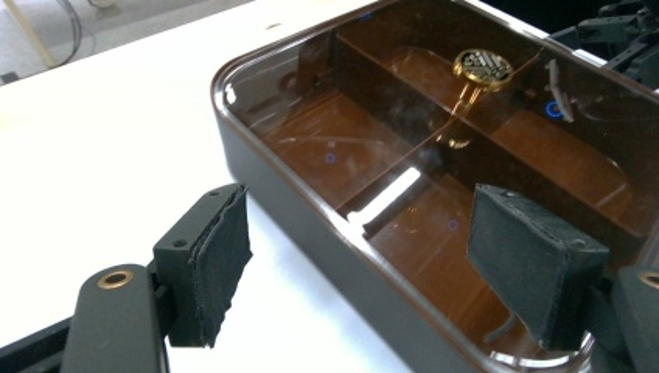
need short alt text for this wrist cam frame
Open black gripper jaws over a divided box with a clear brownish lid and a gold knob, on a white table.
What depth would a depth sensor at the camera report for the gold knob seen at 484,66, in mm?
193
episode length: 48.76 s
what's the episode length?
48.76 s
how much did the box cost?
Can't tell from a photo.
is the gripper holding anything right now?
No, the jaws are open and nothing is gripped between them.
